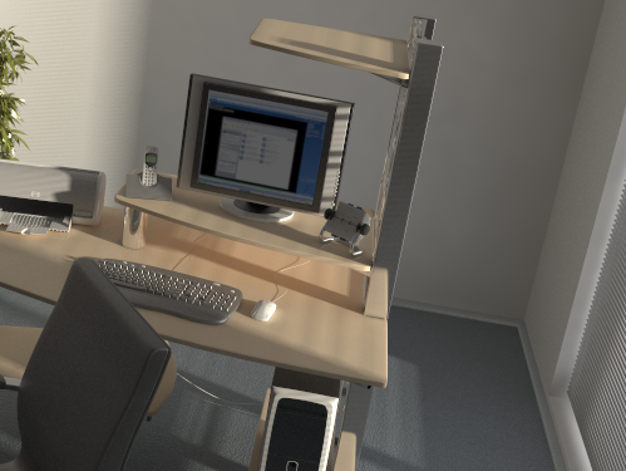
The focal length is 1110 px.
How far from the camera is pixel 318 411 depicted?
324cm

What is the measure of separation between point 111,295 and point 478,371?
2685 millimetres

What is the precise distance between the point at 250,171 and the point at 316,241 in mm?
312

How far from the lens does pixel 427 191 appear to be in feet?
17.0

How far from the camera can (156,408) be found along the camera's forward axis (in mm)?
3541

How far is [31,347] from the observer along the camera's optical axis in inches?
149

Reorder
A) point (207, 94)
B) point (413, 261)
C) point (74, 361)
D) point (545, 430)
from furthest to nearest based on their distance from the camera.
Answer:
point (413, 261) → point (545, 430) → point (207, 94) → point (74, 361)

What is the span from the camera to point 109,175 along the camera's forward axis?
17.2 ft

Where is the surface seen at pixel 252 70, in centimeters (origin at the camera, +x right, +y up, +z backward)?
(-27, 75, -505)

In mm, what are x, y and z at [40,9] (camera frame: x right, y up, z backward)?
(-1244, 1034, -5007)

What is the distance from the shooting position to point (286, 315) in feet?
10.8

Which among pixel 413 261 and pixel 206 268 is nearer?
pixel 206 268

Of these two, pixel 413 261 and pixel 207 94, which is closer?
pixel 207 94

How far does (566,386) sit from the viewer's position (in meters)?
4.60

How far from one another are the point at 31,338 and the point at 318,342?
121 centimetres

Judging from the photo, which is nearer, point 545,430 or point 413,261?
point 545,430

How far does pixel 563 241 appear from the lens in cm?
483

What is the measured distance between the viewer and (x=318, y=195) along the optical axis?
138 inches

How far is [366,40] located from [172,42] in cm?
173

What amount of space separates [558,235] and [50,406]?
117 inches

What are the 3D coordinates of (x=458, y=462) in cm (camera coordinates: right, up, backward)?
(53, -83, -410)

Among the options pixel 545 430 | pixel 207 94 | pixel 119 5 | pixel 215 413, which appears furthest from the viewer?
pixel 119 5

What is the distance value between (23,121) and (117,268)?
172cm
